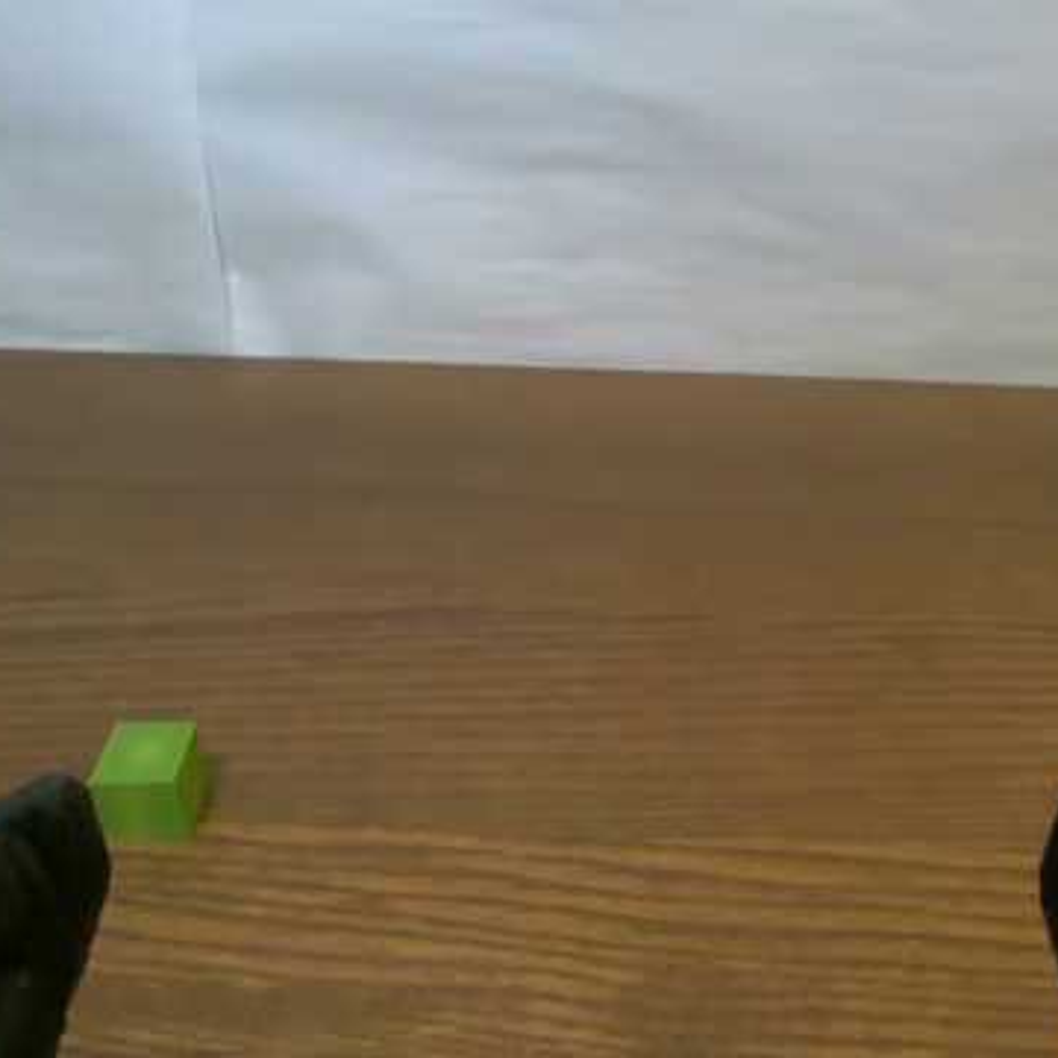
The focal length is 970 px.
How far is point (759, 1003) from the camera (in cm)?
26.3
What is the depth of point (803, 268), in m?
0.601
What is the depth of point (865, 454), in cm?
54.5
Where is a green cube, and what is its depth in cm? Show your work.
Pixel: (151, 780)
Edge pixels: (149, 724), (149, 839)
Size in pixels = 839 - 724 = 115 px
Physical size ≈ 3.6 cm
Distance from the camera = focal length · physical size / size in pixels = 970 · 3.6 / 115 = 30.4 cm
